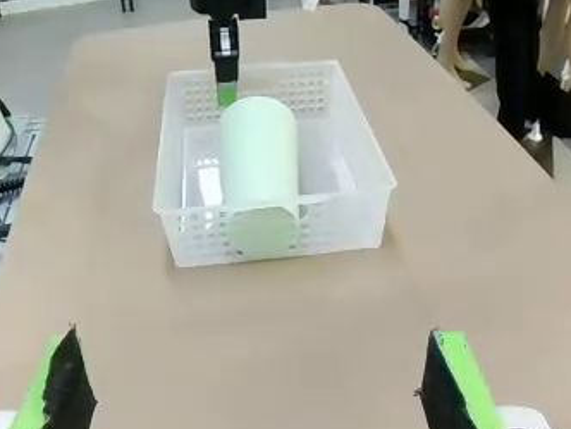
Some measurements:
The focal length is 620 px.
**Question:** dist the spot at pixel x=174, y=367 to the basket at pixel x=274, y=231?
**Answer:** Approx. 151 mm

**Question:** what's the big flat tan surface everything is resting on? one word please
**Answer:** table

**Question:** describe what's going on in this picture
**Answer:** a translucent white plastic basket with holes in its sides sits on a tan table, with a pale mint cylinder lying inside it. black and green gripper fingers show at the bottom corners, and another black and green gripper reaches in from the top. the background looks like a cluttered room with some equipment and what seem to be people's legs.

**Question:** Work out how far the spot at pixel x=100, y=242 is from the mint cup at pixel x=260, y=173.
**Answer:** Approx. 178 mm

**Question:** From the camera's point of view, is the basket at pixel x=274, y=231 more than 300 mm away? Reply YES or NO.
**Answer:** YES

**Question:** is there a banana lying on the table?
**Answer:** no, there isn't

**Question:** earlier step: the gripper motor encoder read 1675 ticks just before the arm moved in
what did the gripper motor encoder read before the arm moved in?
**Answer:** 1675 ticks

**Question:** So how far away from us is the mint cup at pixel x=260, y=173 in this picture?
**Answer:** Approx. 570 mm

